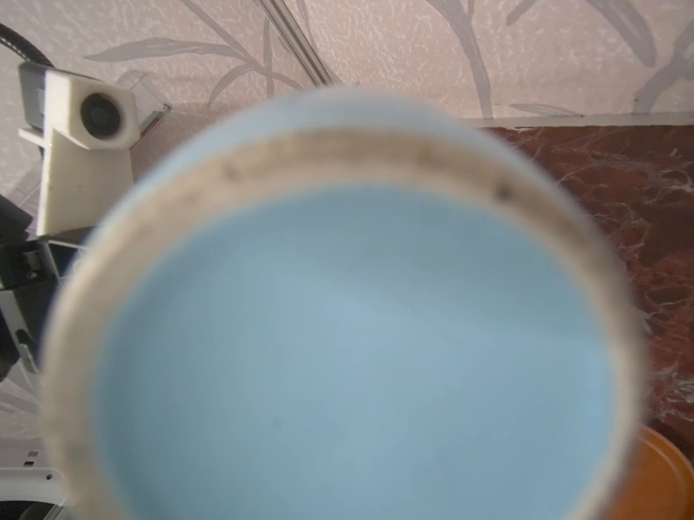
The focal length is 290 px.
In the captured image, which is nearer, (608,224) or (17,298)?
(17,298)

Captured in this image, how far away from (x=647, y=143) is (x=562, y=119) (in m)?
0.122

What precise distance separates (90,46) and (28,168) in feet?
0.731

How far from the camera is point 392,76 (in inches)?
23.79

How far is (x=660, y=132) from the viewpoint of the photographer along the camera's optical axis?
0.341 meters

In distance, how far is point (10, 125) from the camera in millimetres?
467

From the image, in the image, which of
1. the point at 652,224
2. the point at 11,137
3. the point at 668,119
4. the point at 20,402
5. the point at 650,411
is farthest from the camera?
the point at 20,402

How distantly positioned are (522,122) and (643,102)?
135 millimetres

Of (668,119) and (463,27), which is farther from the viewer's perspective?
(463,27)

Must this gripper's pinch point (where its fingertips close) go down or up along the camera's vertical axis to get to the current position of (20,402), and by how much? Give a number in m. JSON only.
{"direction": "down", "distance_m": 0.222}

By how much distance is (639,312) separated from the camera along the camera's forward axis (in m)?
0.273

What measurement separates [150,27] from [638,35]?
2.405 ft

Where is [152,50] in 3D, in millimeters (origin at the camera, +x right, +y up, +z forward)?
(-366, 370, 546)

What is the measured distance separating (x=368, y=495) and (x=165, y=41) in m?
0.745

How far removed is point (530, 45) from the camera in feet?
1.334

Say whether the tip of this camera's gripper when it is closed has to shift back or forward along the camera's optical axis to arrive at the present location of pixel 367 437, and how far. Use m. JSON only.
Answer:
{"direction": "back", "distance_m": 0.048}

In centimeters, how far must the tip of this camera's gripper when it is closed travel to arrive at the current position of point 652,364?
30.6

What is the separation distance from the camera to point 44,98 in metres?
0.141

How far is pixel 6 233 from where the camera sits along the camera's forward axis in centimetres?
18.0

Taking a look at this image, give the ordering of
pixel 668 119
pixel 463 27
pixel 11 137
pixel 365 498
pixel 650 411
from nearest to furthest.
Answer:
pixel 365 498 → pixel 650 411 → pixel 668 119 → pixel 463 27 → pixel 11 137

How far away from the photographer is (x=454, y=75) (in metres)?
0.516

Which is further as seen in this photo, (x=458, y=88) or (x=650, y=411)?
(x=458, y=88)

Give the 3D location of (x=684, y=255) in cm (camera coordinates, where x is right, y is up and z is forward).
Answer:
(30.9, 0.4, 27.6)

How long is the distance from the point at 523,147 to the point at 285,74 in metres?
0.548

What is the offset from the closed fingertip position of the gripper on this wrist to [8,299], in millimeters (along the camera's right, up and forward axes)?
(-161, 33, 44)

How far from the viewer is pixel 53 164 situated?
149 millimetres

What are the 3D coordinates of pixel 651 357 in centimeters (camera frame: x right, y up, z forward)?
(25.9, -7.8, 25.4)
